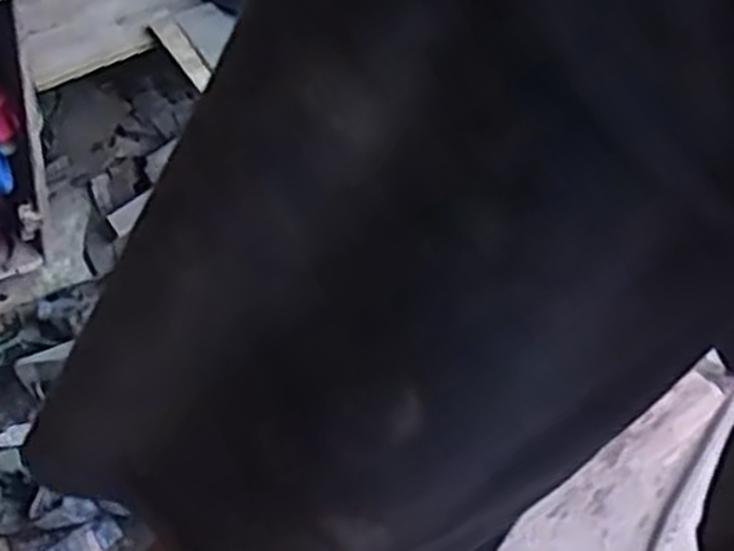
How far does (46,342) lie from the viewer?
5.219 feet

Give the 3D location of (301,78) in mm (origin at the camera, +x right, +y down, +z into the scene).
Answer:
(-13, -39, 198)

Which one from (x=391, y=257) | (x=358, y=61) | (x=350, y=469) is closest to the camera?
(x=358, y=61)

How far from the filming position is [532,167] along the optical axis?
0.641 ft

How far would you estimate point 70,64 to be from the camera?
1.442m

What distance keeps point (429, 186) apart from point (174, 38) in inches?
54.22

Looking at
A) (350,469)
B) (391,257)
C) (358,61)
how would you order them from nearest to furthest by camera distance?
(358,61) < (391,257) < (350,469)

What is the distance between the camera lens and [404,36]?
0.186 metres

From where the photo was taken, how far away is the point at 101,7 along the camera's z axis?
1.534m

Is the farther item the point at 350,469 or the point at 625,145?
the point at 350,469

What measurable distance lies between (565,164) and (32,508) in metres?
1.378

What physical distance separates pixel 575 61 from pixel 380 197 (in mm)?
46

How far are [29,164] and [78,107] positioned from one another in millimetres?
209

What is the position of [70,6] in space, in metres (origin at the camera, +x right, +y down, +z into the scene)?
(-0.463, -0.422, 1.530)

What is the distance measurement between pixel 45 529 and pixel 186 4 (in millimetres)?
821

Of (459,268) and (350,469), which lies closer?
(459,268)

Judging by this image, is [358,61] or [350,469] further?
[350,469]

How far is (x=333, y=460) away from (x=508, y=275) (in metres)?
0.059

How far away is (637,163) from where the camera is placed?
196 millimetres

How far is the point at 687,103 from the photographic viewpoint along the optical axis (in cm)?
18.6

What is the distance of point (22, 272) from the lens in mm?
1579

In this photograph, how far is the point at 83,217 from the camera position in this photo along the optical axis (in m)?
1.679

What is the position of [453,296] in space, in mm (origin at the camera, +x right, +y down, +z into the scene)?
(17, 4, 214)
